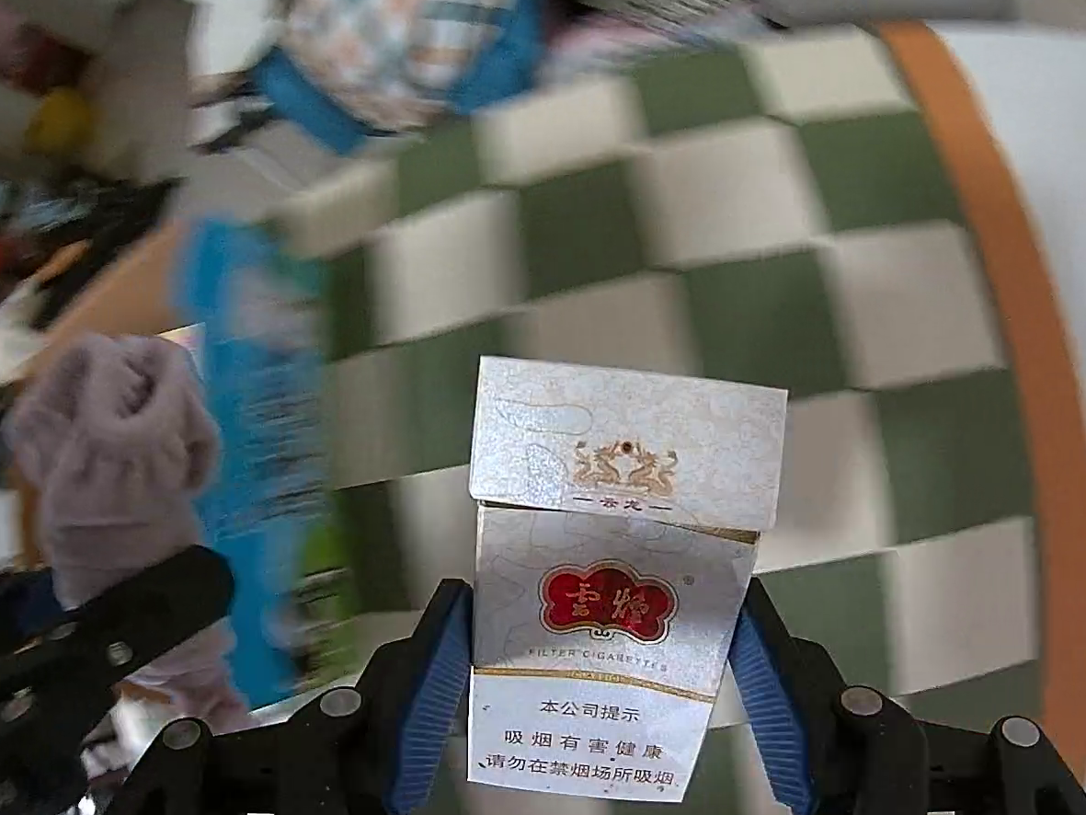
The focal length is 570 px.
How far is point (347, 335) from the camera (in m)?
0.34
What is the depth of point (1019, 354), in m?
0.23
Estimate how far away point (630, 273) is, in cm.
29.0
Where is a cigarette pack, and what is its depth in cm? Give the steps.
Location: (612, 585)
Endpoints: (477, 570), (743, 596)
Apparent size = √((743 - 477)² + (596 - 570)²) = 267 px
Actual size ≈ 5.1 cm
Depth = focal length · actual size / apparent size = 570 · 5.1 / 267 = 10.9 cm
